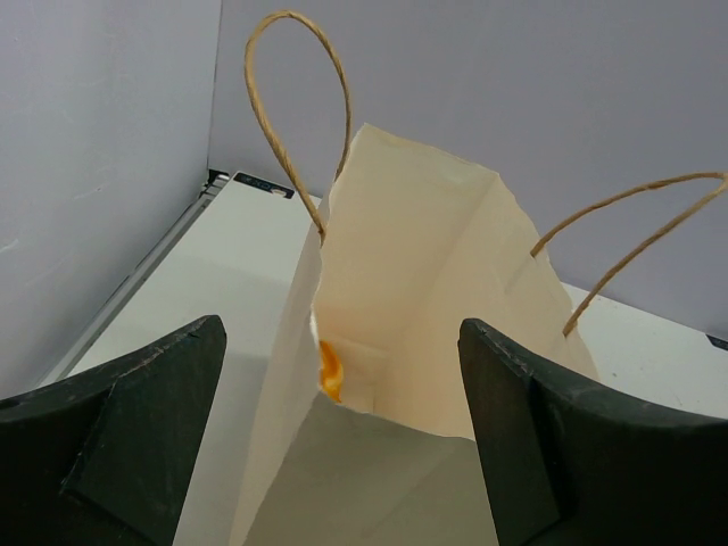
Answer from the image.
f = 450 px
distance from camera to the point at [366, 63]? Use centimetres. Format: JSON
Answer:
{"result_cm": 68.7}
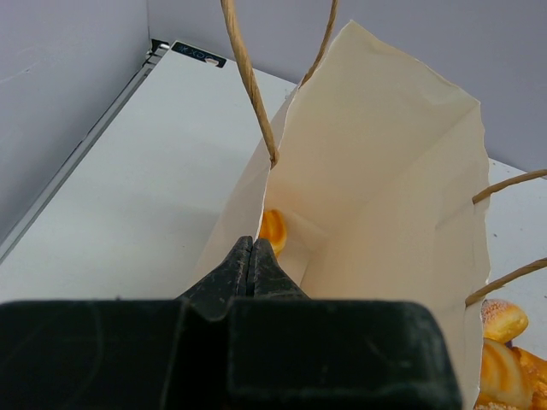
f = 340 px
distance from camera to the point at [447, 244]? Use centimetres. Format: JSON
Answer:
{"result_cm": 21.5}
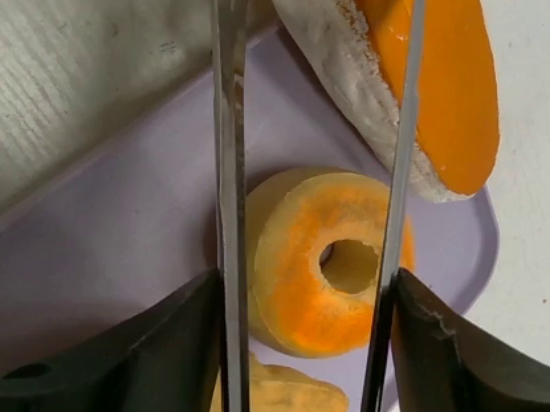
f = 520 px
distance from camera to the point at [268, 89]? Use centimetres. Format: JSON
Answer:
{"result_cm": 21.7}
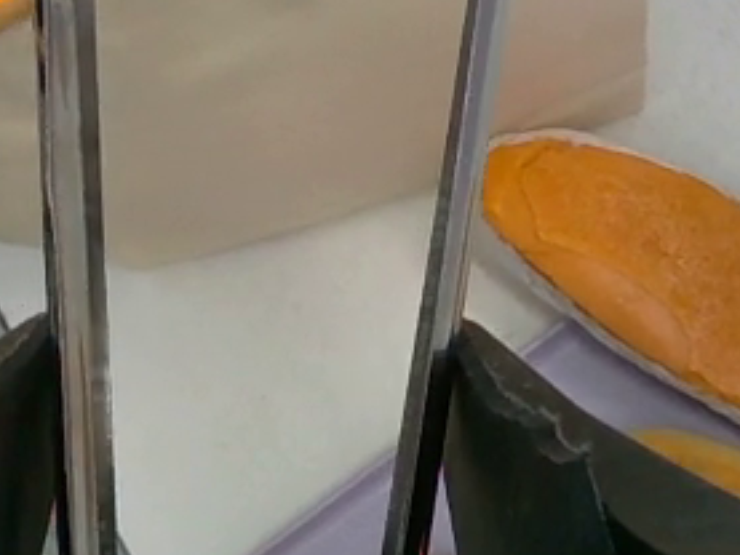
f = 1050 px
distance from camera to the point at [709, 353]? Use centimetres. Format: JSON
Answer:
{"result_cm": 40.4}
